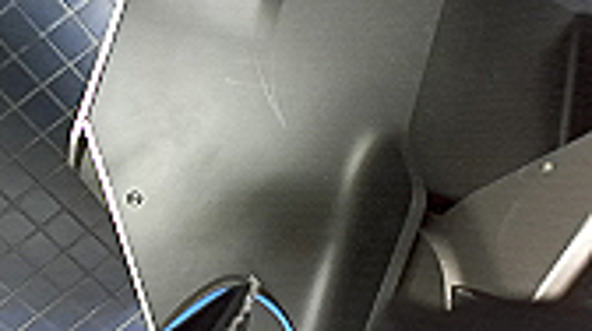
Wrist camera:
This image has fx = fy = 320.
deeper of the dark blue tiled floor at pixel (x=40, y=107) and point (x=569, y=272)	the dark blue tiled floor at pixel (x=40, y=107)
distance point (x=216, y=107) to the dark blue tiled floor at pixel (x=40, y=107)	40.5 cm
distance from point (x=438, y=262) to point (x=89, y=128)	23.3 cm
